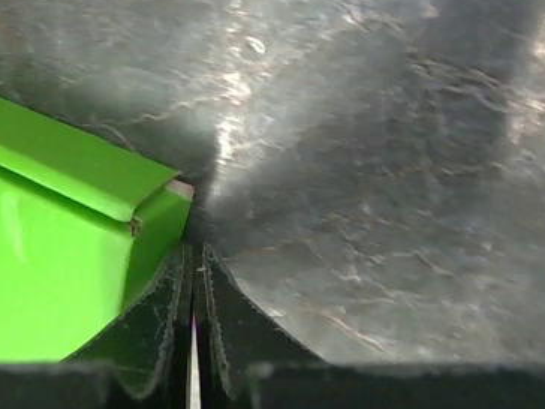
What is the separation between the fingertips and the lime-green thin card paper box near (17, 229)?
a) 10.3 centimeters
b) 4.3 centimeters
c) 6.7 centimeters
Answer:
b) 4.3 centimeters
